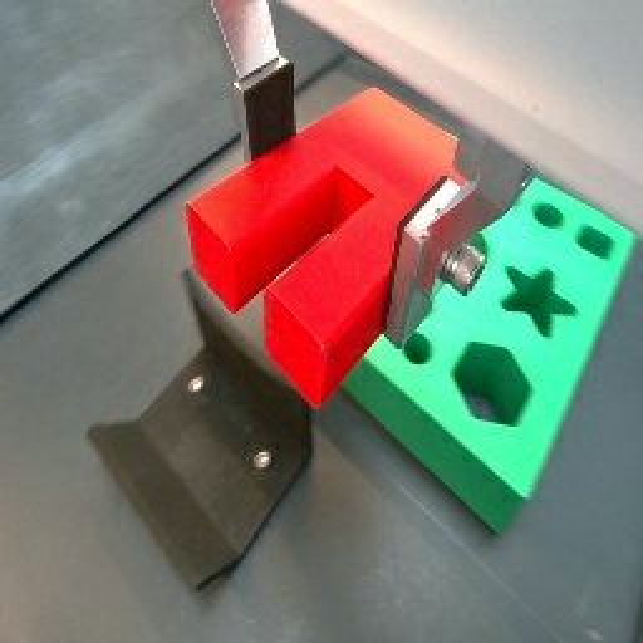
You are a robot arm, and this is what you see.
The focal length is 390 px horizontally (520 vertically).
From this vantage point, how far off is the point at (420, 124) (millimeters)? Relative to the camera, the point at (420, 124) sits at a depth of 166 millimeters.
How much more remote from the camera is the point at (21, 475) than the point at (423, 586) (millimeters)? Relative to the point at (423, 586), the point at (21, 475) is further back by 43 millimeters.
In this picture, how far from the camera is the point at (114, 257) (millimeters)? The z-distance from the camera to the point at (114, 257) is 406 millimeters.
